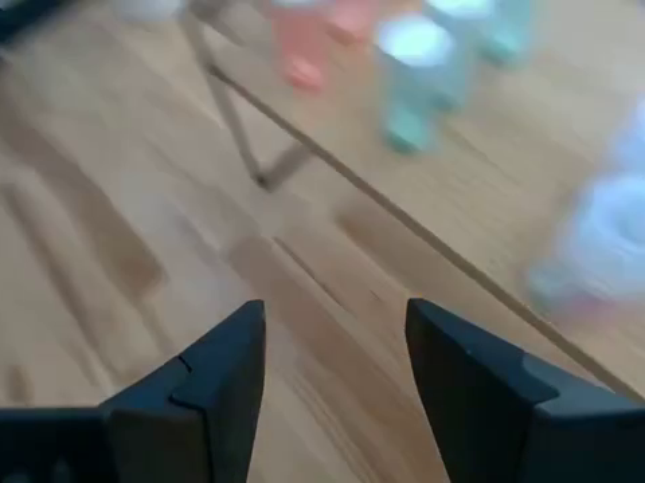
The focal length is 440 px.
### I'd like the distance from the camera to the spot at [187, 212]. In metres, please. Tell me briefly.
Maybe 0.40 meters.

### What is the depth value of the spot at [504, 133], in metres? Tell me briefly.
Somewhere near 0.23 meters.

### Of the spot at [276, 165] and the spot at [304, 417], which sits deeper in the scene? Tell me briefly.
My answer is the spot at [276, 165].

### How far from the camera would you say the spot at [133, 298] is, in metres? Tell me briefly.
Roughly 0.37 meters.

